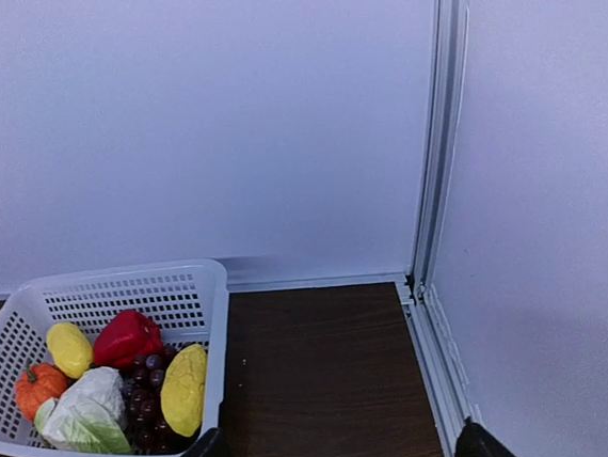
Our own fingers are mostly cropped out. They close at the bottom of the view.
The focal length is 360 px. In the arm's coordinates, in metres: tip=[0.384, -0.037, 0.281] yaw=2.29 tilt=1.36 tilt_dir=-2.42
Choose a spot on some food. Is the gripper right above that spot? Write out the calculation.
Food: pixel (111, 378)
Spot straight below the gripper: below the image
Error right in the image ≈ -0.247 m
Error up in the image ≈ 0.137 m
Image right, in the arm's axes = (cos(yaw), sin(yaw)) = (cos(2.29), sin(2.29)) = (-0.659, 0.752)
Image up, in the arm's axes = (-sin(yaw), cos(yaw)) = (-0.752, -0.659)
Move = error right · image right + error up · image up = -0.247 · (-0.659, 0.752) + 0.137 · (-0.752, -0.659) = (0.060, -0.276) m
Target = tip + move = (0.384, -0.037) + (0.060, -0.276) = (0.444, -0.313) m
Length of the move = √(0.060² + (-0.276)²) = 0.282 m
Lined up (within 0.02 m)? 0.282 ≥ 0.02, so no
